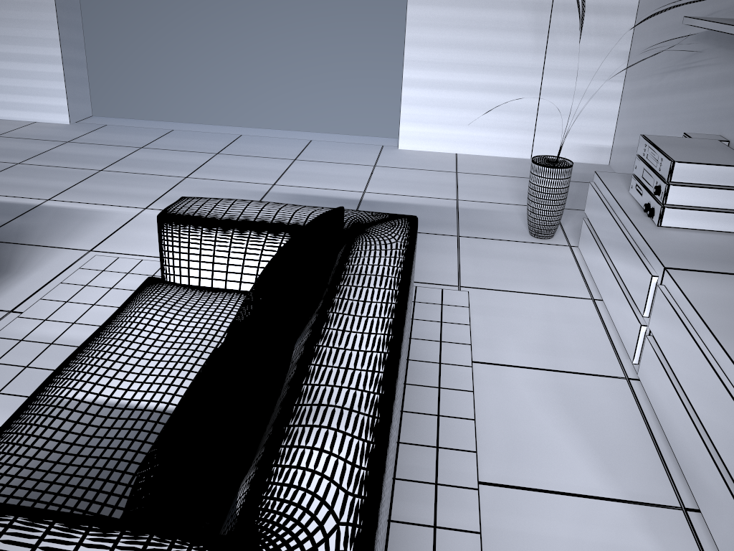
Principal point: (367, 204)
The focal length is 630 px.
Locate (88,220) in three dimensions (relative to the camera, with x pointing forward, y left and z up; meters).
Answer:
(3.47, 1.53, -0.08)

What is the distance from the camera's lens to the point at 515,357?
2.40 m

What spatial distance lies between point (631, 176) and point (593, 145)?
2188 millimetres

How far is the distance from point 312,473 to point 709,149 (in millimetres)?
2235

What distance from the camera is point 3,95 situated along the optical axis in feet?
17.8

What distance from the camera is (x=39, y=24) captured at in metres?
5.18

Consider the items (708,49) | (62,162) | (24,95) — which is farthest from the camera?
(24,95)

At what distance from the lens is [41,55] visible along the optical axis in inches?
207

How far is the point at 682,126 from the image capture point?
11.7 ft

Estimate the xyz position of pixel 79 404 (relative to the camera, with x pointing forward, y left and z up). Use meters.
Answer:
(1.58, 0.72, -0.50)

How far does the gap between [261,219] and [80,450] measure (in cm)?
91

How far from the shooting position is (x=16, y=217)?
348cm

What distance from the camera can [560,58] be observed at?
476 cm

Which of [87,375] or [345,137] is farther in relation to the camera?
[345,137]

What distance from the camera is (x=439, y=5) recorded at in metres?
4.74

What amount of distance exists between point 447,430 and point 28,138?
434 cm

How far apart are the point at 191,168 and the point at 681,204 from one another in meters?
3.17

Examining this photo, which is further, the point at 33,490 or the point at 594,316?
the point at 594,316

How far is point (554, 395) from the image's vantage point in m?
2.19

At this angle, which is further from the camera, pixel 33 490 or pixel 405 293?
pixel 405 293

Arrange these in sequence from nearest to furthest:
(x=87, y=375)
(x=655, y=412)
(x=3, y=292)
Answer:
1. (x=87, y=375)
2. (x=655, y=412)
3. (x=3, y=292)

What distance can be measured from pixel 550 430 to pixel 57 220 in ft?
9.07

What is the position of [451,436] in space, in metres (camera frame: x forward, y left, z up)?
(1.97, -0.27, -0.72)
